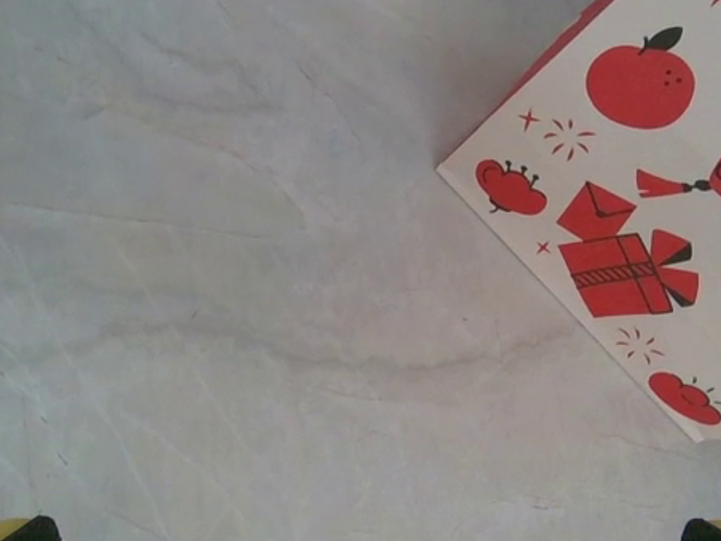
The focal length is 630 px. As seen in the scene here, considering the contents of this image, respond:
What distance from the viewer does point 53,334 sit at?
0.23 m

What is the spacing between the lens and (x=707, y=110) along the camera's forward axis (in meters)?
0.23

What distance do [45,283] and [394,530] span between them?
0.563ft

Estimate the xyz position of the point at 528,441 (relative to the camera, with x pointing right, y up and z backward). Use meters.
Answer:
(0.082, -0.083, -0.298)

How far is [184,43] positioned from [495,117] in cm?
14.8

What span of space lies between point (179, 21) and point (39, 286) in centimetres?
14.4

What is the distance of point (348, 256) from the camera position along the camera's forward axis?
29.4 centimetres

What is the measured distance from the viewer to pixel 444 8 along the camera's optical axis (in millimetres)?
376

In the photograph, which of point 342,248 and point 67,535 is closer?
point 67,535

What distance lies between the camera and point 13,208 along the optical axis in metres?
0.24

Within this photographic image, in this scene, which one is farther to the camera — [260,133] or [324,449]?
[260,133]

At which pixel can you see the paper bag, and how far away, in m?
[710,203], 0.252 m

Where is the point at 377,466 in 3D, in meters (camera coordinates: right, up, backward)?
(0.007, -0.084, -0.264)

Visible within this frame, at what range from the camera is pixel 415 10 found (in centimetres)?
36.6

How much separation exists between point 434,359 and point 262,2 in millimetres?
199

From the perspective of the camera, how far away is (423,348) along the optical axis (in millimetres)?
293

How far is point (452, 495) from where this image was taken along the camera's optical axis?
27.3 centimetres

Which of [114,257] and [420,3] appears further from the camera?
[420,3]
